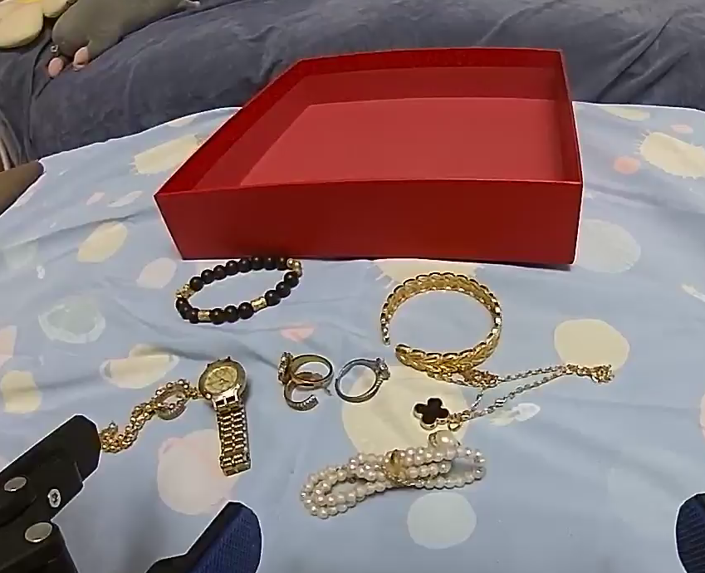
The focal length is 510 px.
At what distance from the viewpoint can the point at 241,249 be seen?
0.983 feet

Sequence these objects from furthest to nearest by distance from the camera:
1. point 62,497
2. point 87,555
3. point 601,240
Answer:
point 601,240 → point 87,555 → point 62,497

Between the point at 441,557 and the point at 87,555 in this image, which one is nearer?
the point at 441,557

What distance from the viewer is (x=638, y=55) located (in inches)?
27.55

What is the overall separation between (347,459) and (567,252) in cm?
14.7

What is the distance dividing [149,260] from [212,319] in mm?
96

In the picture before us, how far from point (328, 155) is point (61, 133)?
3.258 ft

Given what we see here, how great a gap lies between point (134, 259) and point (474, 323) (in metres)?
0.23

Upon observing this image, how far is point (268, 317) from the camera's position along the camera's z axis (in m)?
0.26

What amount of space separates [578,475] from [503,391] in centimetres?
4.8

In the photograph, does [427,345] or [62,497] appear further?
[427,345]

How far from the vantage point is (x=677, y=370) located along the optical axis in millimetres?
188

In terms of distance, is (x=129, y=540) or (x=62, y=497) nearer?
(x=62, y=497)

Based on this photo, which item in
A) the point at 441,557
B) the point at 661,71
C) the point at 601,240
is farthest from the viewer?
the point at 661,71

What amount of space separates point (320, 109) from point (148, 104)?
68.5cm

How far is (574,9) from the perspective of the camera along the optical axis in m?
0.73

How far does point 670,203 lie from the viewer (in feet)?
0.88

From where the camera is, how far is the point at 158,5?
44.46 inches

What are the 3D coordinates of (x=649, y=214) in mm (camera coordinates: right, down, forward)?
(177, -49, 271)

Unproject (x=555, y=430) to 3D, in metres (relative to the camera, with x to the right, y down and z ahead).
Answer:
(0.078, 0.056, 0.181)

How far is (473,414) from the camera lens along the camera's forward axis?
0.20 meters

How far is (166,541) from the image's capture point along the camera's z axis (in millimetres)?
176

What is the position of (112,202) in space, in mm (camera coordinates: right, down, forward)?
(-212, -77, 410)
